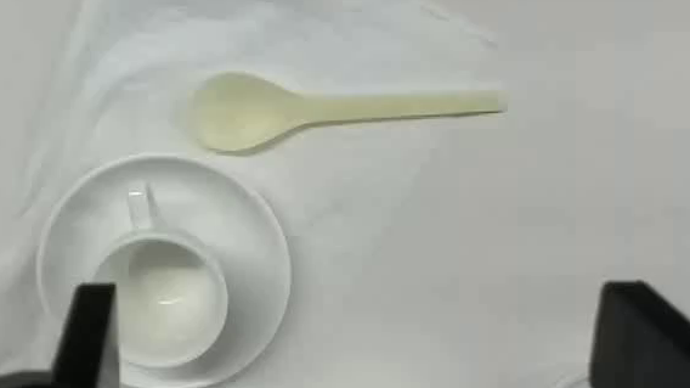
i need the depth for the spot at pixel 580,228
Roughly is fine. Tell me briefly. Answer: Depth: 0.45 m.
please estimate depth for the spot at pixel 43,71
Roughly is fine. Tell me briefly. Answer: Looks like 0.41 m.
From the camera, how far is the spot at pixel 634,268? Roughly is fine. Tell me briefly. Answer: About 0.46 m from the camera.
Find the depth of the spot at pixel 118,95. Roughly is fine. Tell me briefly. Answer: The depth is 0.41 m.
